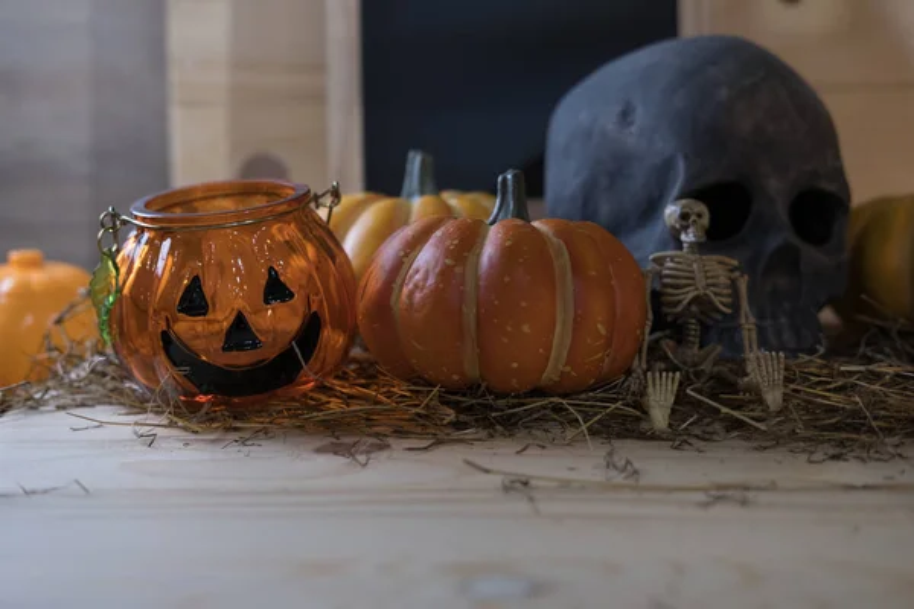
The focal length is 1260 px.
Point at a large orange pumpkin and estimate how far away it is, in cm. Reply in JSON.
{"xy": [504, 302], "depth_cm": 41.4}
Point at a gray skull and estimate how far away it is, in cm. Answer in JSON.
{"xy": [716, 165], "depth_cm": 47.1}
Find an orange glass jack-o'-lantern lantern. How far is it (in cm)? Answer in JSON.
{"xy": [227, 293], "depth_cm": 42.3}
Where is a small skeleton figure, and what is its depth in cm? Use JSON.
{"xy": [695, 309], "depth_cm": 45.4}
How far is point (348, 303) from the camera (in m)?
0.452
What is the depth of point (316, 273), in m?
0.439
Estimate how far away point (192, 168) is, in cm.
66.2
